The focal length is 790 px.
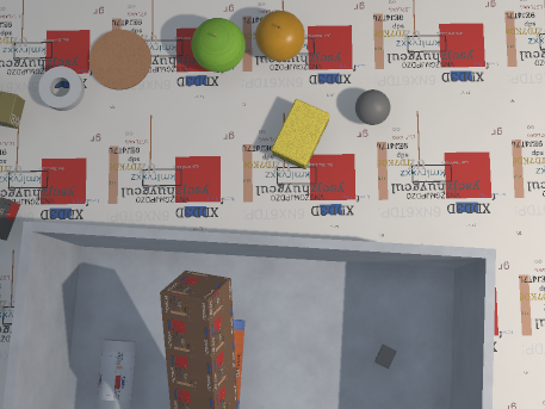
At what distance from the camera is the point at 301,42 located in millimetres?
1205

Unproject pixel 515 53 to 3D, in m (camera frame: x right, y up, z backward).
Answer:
(0.388, 0.241, -1.238)

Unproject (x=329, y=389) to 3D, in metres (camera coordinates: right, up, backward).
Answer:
(0.086, -0.277, -1.176)

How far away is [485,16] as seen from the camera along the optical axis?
124.9cm

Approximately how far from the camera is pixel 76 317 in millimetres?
1210

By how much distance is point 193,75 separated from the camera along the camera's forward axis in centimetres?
125.8

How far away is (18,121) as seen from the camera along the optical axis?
49.35 inches

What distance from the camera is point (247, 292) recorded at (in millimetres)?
1202

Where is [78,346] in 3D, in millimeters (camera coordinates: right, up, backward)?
(-295, -215, -1204)

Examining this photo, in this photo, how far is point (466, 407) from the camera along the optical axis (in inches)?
41.10

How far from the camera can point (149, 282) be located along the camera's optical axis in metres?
1.212

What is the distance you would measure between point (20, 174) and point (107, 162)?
138 mm

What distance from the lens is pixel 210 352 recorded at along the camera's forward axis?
3.280ft
